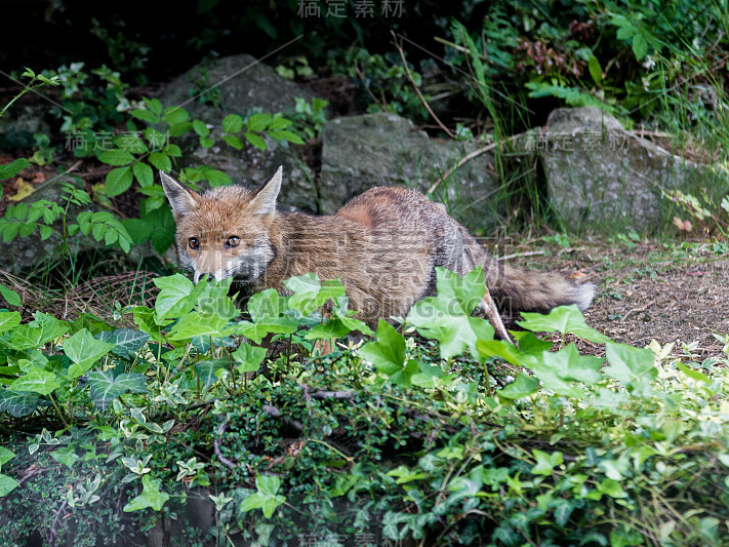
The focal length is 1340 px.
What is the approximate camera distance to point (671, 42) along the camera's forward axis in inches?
608

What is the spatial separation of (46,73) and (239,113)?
2159 millimetres

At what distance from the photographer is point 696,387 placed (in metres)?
4.88

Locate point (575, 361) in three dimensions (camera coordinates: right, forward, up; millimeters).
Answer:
(722, 4598, -301)

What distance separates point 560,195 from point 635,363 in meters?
8.89

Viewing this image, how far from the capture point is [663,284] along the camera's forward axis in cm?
1014

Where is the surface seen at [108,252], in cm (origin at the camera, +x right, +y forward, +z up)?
(-220, 1149, 18)

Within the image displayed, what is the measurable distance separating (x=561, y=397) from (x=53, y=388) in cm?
203

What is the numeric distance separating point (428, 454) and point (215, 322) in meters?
1.06

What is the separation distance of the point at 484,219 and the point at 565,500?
9625mm

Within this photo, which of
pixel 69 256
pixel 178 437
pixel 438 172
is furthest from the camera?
pixel 438 172

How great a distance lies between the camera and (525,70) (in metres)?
15.4

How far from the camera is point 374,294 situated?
28.6ft

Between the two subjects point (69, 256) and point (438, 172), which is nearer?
point (69, 256)

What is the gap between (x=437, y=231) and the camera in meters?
9.57

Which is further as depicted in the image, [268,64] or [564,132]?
[268,64]

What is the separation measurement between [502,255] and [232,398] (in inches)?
285

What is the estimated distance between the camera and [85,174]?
43.2 ft

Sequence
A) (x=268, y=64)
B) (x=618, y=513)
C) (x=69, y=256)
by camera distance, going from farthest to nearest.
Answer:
(x=268, y=64)
(x=69, y=256)
(x=618, y=513)

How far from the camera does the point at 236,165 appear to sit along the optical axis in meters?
13.5

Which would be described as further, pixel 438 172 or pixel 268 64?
pixel 268 64

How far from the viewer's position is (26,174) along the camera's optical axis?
1308 centimetres

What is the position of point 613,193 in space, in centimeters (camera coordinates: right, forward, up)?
(250, 1353, 80)
